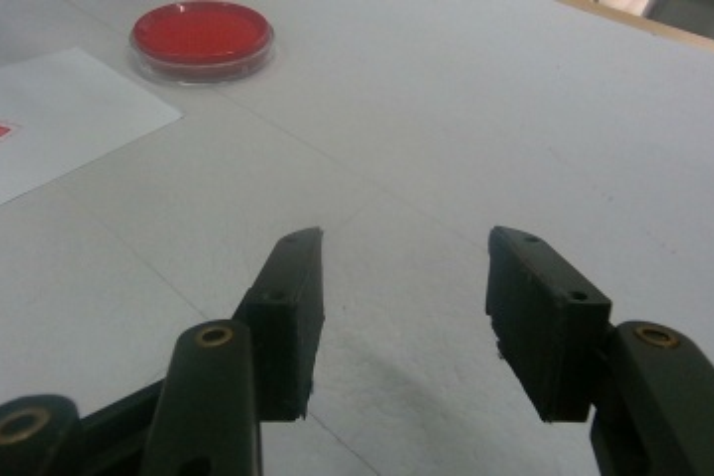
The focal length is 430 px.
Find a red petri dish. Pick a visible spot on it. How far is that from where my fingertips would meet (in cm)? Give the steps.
Where the fingertips would meet: pixel (402, 262), depth ≈ 11.2 cm
Red petri dish: pixel (201, 42), depth ≈ 23.8 cm
Forward = object depth − fingertip depth = 23.8 − 11.2 = 12.6 cm
Right of the fingertips ≈ -10.2 cm
Down from the fingertips ≈ -11.5 cm
Total distance = √(forward² + right² + down²) = √(12.6² + (-10.2)² + (-11.5)²) = 19.9 cm
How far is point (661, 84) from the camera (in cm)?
28.3
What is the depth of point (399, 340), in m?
0.145
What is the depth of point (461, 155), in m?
0.215
